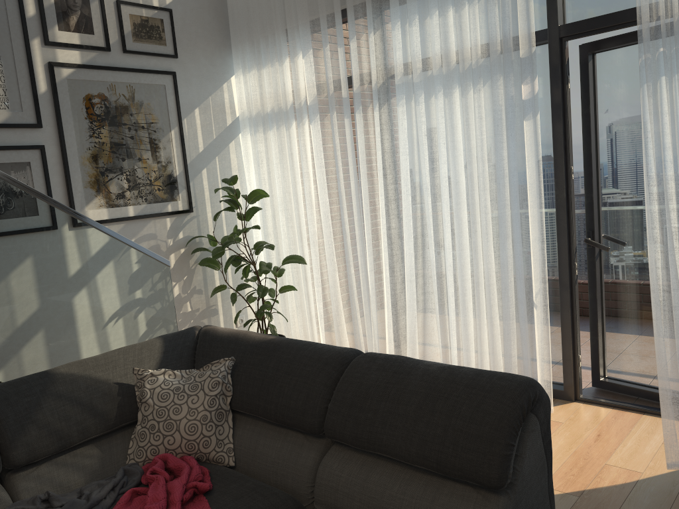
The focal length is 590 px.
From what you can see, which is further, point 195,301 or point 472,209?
point 195,301

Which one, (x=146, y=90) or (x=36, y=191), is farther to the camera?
(x=146, y=90)

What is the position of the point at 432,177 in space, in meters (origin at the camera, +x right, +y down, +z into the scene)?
(0.54, -0.45, 3.44)

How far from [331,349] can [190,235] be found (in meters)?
2.40

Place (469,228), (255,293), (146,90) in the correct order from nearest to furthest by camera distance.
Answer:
(469,228), (146,90), (255,293)

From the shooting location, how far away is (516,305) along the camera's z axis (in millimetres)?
3322

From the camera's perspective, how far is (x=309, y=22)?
12.6 ft

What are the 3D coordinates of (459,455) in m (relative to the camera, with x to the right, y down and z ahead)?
(0.33, 0.55, 1.60)

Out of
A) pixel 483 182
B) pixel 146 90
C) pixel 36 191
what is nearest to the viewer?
pixel 36 191

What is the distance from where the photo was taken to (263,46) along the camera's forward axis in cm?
417

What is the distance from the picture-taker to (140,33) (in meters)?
3.92

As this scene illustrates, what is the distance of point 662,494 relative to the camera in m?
2.37

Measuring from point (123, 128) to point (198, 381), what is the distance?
2246 millimetres

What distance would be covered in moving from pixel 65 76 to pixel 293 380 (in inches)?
102

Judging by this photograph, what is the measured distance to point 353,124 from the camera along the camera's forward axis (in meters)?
4.16

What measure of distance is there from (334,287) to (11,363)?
2.22 meters

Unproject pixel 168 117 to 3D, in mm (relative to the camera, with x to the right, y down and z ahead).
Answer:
(-1187, -952, 4089)

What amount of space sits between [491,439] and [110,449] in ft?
4.57

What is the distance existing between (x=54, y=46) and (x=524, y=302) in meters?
3.11

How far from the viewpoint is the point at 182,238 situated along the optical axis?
13.8ft

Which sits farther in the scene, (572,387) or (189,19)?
(189,19)

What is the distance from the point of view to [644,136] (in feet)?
8.80

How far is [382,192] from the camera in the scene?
3.68 meters
